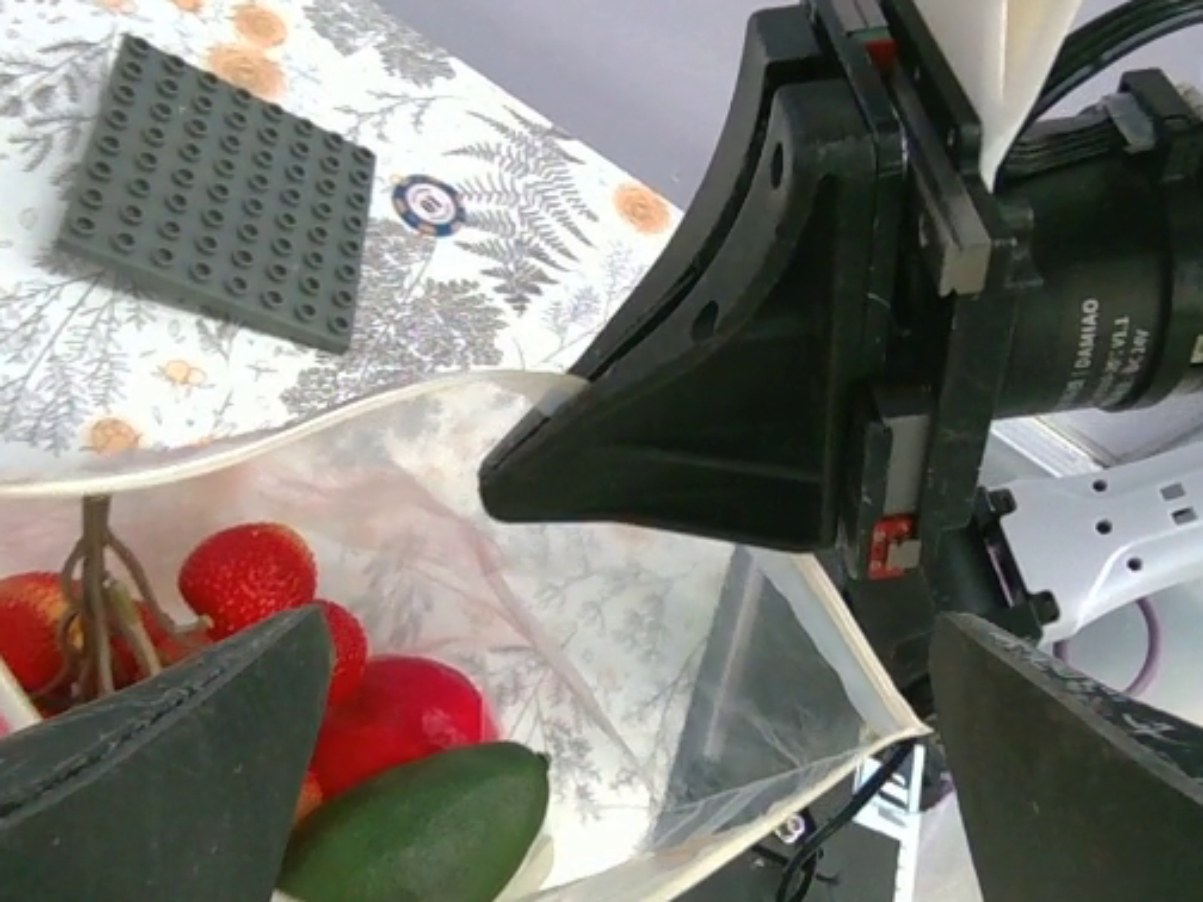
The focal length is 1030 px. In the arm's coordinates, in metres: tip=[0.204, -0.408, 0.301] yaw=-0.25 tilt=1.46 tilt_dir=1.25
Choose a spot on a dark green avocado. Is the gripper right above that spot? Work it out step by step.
Dark green avocado: at (416, 836)
Where the gripper would land: (331, 876)
Gap right in the picture ≈ 0.022 m
Gap up in the picture ≈ 0.013 m
Picture right, in the arm's axes = (cos(yaw), sin(yaw)) = (cos(-0.25), sin(-0.25)) = (0.969, -0.247)
Picture up, in the arm's axes = (-sin(yaw), cos(yaw)) = (0.247, 0.969)
Move = gap right × picture right + gap up × picture up = 0.022 × (0.969, -0.247) + 0.013 × (0.247, 0.969) = (0.025, 0.007) m
Goal = tip + move = (0.204, -0.408) + (0.025, 0.007) = (0.229, -0.401) m
Distance to move = √(0.025² + 0.007²) = 0.026 m
Lined up (within 0.02 m)? 0.026 ≥ 0.02, so no
